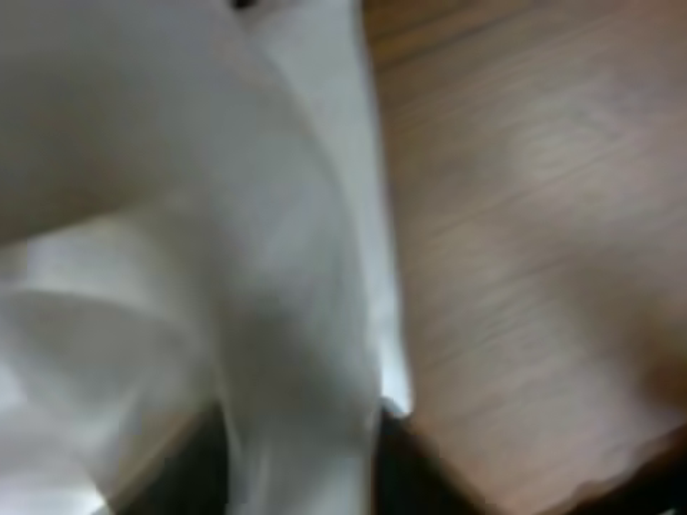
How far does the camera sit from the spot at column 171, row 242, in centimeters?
Estimated at 16.0 cm.
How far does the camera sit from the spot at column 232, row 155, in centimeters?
Estimated at 15.3 cm.
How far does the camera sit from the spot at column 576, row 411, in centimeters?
Estimated at 27.2 cm.
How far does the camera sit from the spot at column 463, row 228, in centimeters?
Estimated at 19.6 cm.
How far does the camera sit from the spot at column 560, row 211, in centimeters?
Estimated at 20.7 cm.
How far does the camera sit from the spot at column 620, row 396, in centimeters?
Estimated at 27.7 cm.
